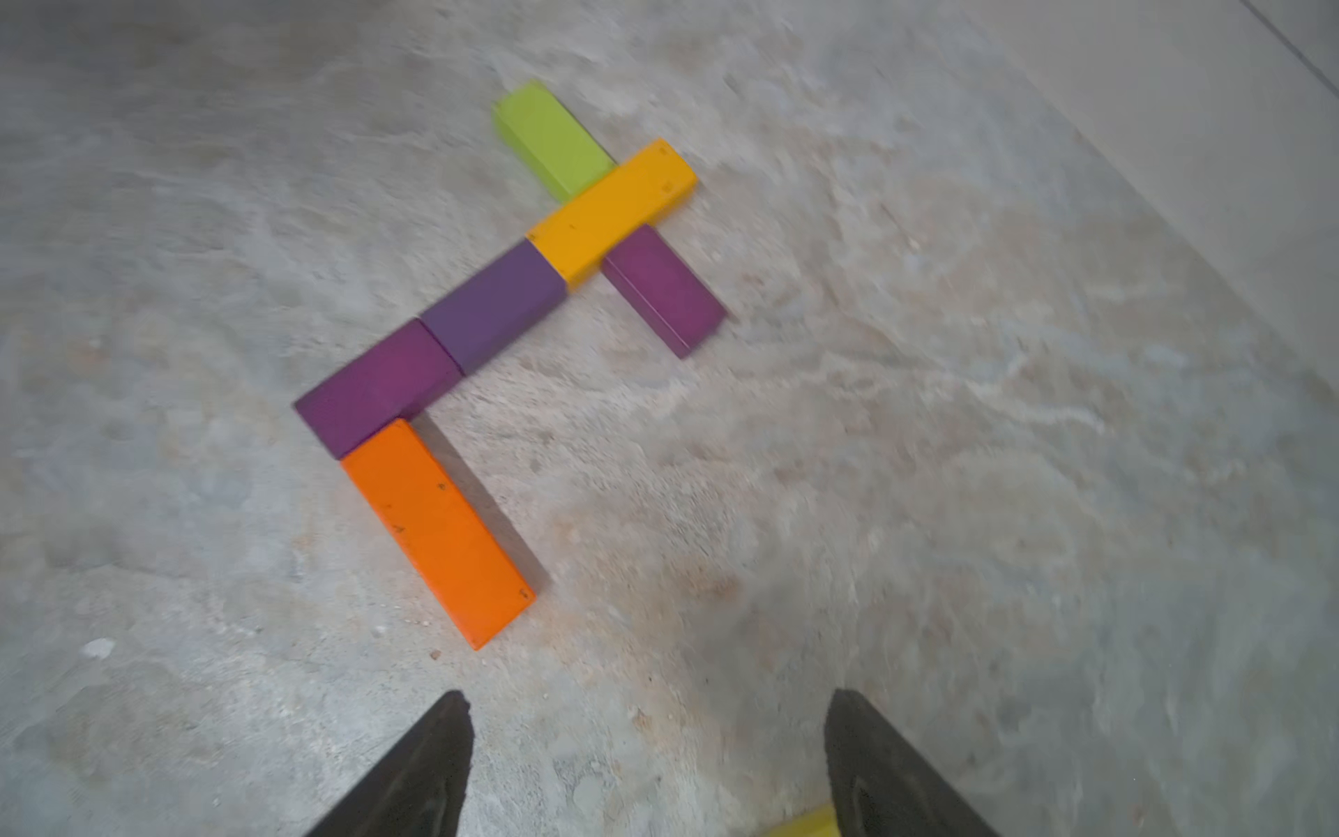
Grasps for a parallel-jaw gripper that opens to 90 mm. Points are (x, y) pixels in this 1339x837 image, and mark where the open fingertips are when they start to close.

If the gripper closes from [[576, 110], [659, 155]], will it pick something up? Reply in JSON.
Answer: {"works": false, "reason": "finger_hits_object"}

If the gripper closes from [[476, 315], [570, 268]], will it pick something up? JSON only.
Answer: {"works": false, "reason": "too_narrow"}

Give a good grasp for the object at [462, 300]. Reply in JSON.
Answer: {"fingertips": [[434, 286], [554, 345]]}

